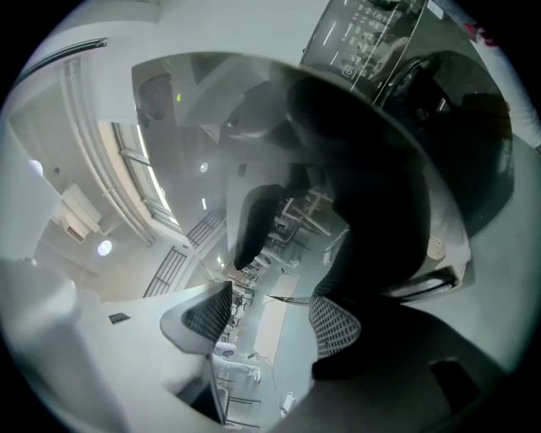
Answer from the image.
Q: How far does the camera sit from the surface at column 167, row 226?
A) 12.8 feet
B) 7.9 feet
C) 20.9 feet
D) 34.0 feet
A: A) 12.8 feet
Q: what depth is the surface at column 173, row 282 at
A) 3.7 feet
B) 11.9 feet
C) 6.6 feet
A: B) 11.9 feet
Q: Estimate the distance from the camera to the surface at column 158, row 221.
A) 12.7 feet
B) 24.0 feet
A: A) 12.7 feet
